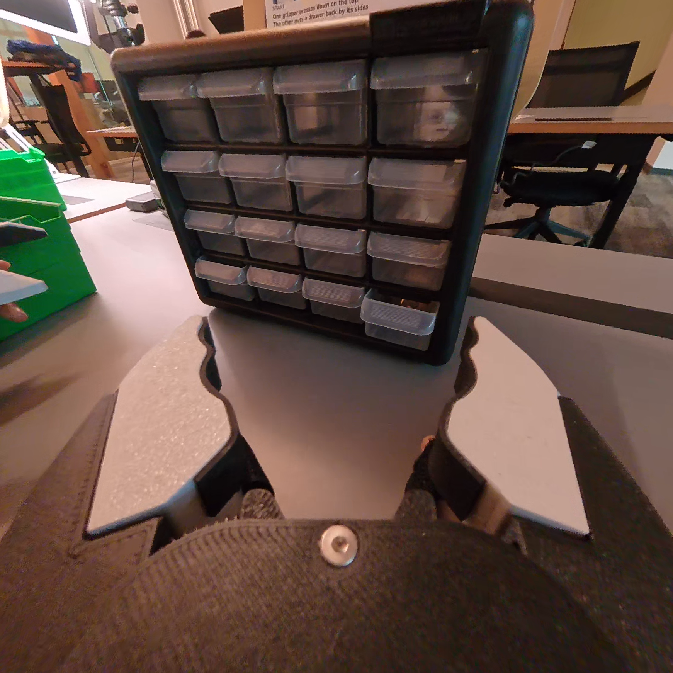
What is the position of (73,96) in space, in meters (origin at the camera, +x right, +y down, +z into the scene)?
(-2.918, -2.672, 3.446)

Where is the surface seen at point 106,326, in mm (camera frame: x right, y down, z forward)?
(-244, -11, 332)

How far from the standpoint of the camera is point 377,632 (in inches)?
1.65

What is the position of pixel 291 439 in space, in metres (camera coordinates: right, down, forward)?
(-0.030, 0.071, 0.216)

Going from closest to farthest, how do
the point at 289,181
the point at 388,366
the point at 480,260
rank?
the point at 289,181 → the point at 388,366 → the point at 480,260

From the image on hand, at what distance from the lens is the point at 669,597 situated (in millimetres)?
48

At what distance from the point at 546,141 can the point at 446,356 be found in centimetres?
151.5

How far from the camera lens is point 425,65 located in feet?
0.480

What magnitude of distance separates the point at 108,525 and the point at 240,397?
0.194 meters

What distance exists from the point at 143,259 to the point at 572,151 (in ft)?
5.166

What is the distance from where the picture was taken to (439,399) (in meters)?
0.236

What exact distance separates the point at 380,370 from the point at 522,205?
10.022 ft

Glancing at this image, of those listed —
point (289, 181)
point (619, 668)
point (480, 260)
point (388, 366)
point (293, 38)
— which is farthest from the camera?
point (480, 260)

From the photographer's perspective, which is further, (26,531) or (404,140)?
(404,140)

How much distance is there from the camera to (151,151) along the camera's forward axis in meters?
0.249

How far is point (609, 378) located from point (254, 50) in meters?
0.333

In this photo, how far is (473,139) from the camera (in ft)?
0.509

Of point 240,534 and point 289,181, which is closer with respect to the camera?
point 240,534

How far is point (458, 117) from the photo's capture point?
0.161 m

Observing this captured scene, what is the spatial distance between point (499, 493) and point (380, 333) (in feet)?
0.649

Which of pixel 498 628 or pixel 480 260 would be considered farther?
pixel 480 260

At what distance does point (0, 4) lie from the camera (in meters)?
0.504

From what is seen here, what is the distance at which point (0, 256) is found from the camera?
29.2 centimetres
